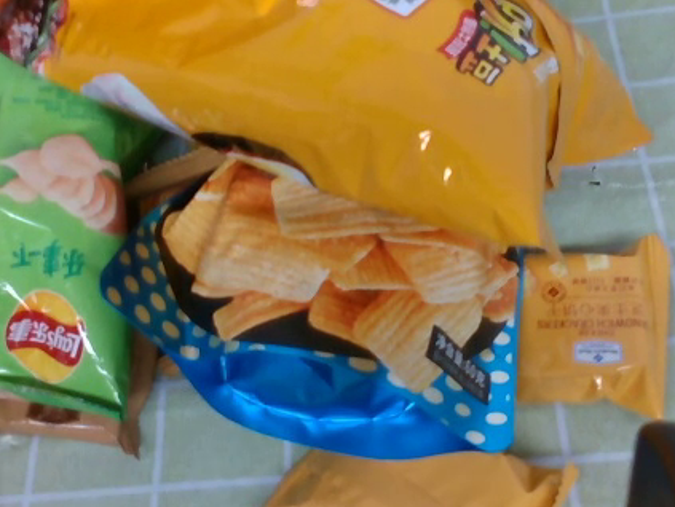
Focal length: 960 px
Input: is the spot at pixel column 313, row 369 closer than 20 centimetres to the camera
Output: No.
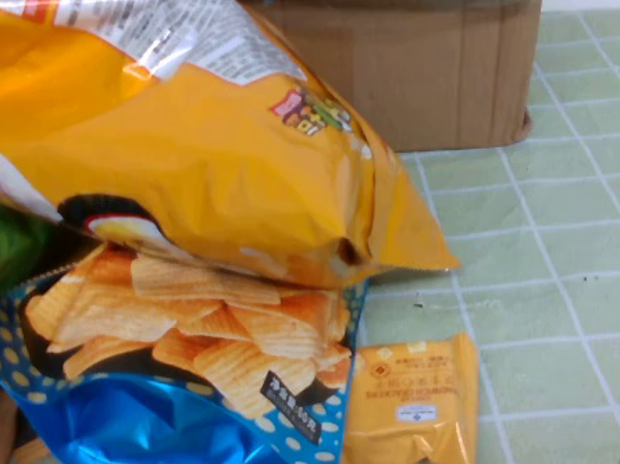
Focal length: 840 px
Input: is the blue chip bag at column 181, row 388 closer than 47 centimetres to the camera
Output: Yes.
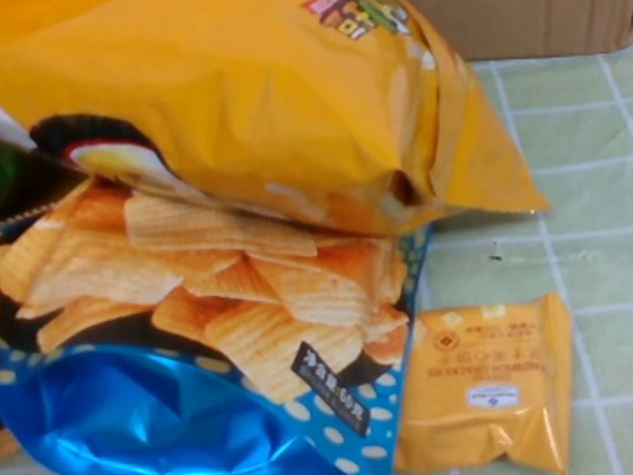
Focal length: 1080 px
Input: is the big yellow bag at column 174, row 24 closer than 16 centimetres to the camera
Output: No.
